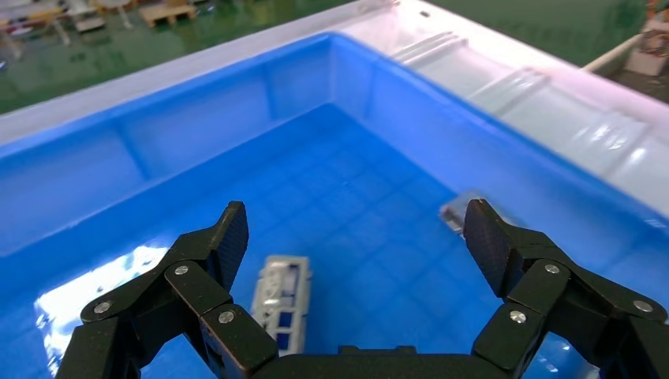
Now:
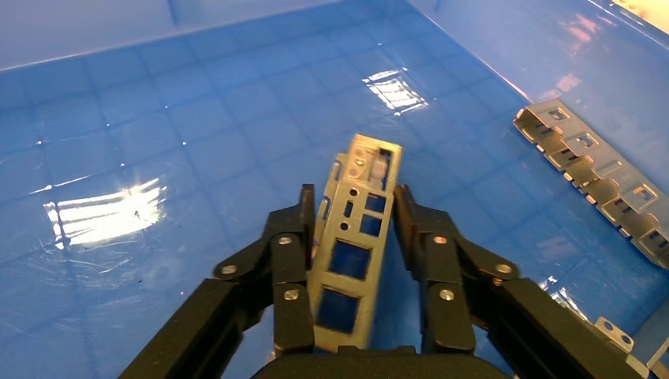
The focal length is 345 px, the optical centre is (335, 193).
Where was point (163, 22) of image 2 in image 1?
[143, 179]
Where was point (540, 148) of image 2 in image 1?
[462, 236]
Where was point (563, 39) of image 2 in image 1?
[460, 149]
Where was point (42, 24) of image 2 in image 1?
[48, 206]
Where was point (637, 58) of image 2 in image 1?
[510, 165]
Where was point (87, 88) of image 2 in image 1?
[86, 249]
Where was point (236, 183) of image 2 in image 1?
hidden
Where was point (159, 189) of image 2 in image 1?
hidden
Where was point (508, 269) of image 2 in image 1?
on the gripper
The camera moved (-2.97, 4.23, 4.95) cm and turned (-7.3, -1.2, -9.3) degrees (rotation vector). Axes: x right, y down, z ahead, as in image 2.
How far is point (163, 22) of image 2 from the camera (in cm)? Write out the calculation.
Match in image 1: (143, 179)
Lens distortion: small
With the camera's turn undone = (143, 179) rotated by (7.3, 1.2, 9.3) degrees = (157, 104)
Disparity in y = 104 - 22 = 82 px
Pixels from centre = 104 - 193 = -89 px
Depth = (focal length × move down - pixels from centre × move ahead) / disparity = (345 × 4.23 - (-89) × 4.95) / 82 = (1459.35 - (-440.55)) / 82 = 1899.9 / 82 = 23.2 cm
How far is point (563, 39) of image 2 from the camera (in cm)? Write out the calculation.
Match in image 1: (460, 149)
Lens distortion: small
With the camera's turn undone = (460, 149) rotated by (7.3, 1.2, 9.3) degrees = (480, 125)
Disparity in y = 125 - 39 = 86 px
Pixels from centre = 125 - 193 = -68 px
Depth = (focal length × move down - pixels from centre × move ahead) / disparity = (345 × 4.23 - (-68) × 4.95) / 86 = (1459.35 - (-336.6)) / 86 = 1795.95 / 86 = 20.9 cm
